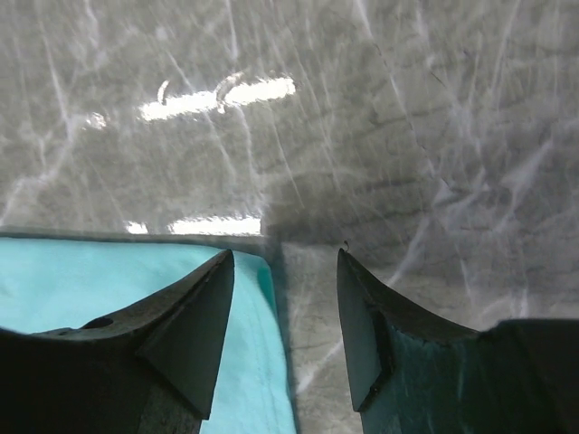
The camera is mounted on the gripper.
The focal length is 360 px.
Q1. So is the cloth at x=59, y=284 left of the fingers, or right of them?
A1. Left.

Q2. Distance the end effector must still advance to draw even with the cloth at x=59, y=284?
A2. Roughly 26 mm.

